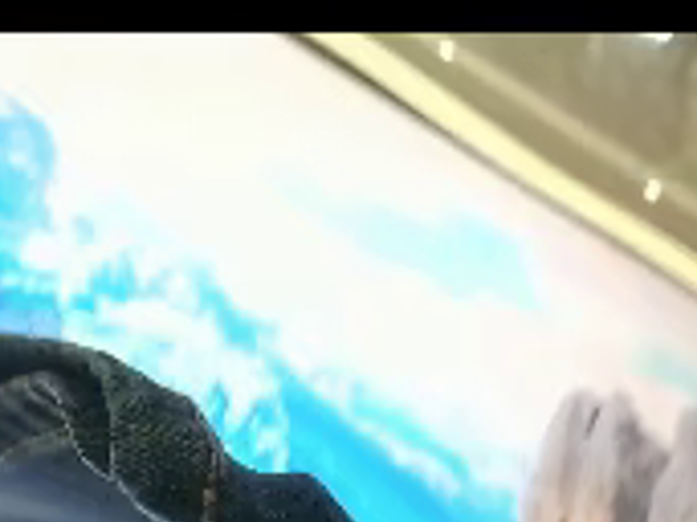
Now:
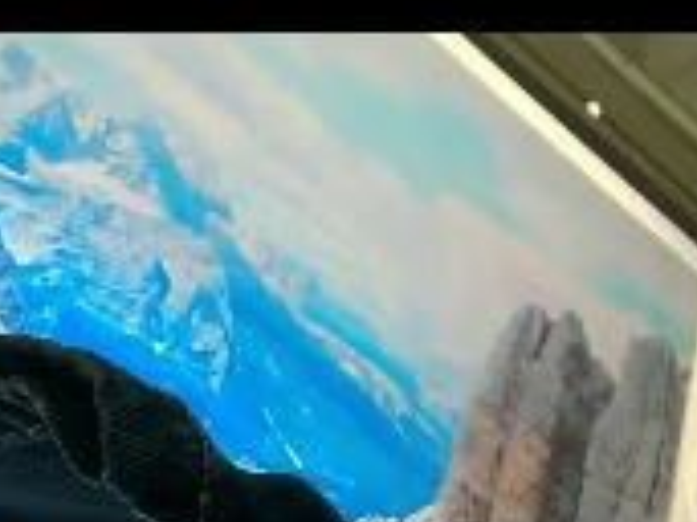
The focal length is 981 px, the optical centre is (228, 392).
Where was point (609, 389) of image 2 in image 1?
[663, 457]
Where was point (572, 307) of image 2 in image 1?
[619, 387]
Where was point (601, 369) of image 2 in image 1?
[653, 440]
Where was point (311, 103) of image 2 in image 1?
[344, 230]
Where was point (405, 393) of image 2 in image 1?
[458, 477]
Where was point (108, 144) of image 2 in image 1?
[166, 287]
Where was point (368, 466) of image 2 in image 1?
out of view
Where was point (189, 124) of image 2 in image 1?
[235, 261]
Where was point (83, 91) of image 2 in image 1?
[140, 245]
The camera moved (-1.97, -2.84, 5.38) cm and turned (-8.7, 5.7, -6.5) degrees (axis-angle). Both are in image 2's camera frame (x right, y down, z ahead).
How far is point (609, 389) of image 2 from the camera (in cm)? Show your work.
In image 1: (663, 457)
Lens distortion: small
With the camera's turn undone = (663, 457) rotated by (8.7, -5.7, 6.5) degrees = (549, 350)
Parallax in x = 549 - 609 = -60 px
Pixels from centre = 549 - 228 = 321 px
Depth = (focal length * move right - pixels from centre * move ahead) / parallax = (981 * (-1.97) - 321 * 5.38) / (-60) = (-1932.57 - 1726.98) / (-60) = -3659.55 / (-60) = 61.0 cm
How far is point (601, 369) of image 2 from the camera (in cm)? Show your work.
In image 1: (653, 440)
Lens distortion: small
With the camera's turn undone = (653, 440) rotated by (8.7, -5.7, 6.5) degrees = (542, 333)
Parallax in x = 542 - 601 = -59 px
Pixels from centre = 542 - 228 = 314 px
Depth = (focal length * move right - pixels from centre * move ahead) / parallax = (981 * (-1.97) - 314 * 5.38) / (-59) = (-1932.57 - 1689.32) / (-59) = -3621.89 / (-59) = 61.4 cm
